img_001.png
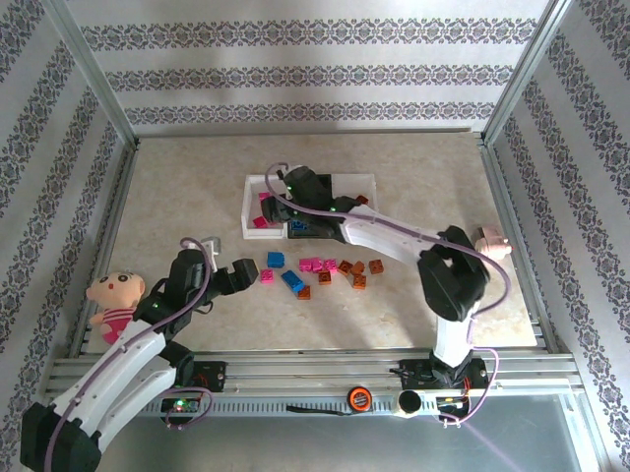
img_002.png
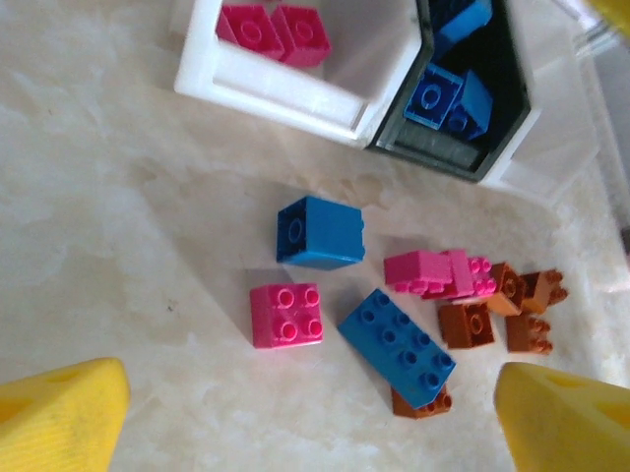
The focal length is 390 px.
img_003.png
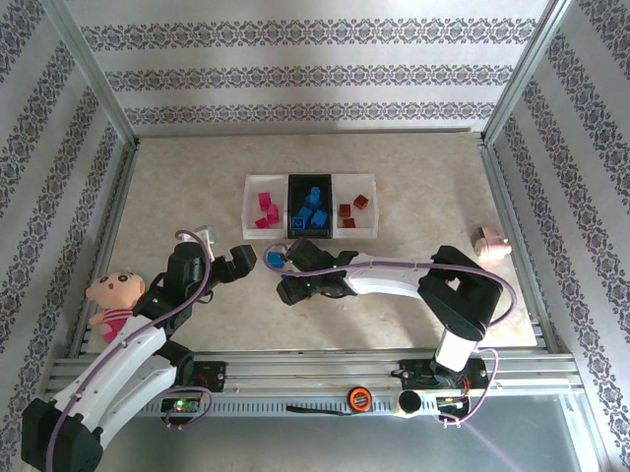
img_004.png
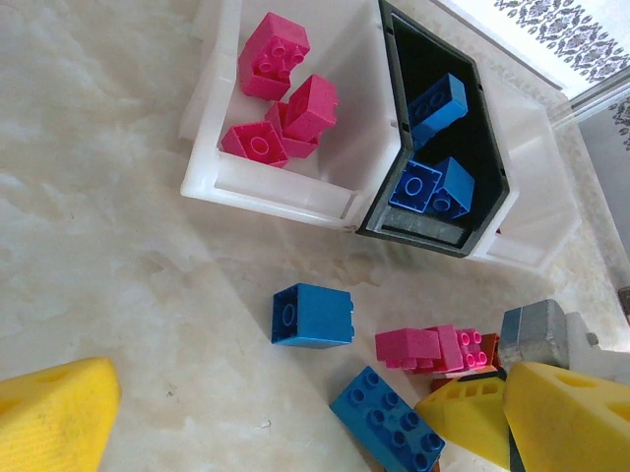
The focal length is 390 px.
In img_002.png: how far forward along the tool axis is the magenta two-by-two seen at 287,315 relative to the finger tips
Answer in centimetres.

9.0

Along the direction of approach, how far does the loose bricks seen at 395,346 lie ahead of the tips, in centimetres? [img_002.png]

10.1

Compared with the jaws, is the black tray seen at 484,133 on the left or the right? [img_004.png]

right

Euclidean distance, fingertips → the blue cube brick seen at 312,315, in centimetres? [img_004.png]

12.9

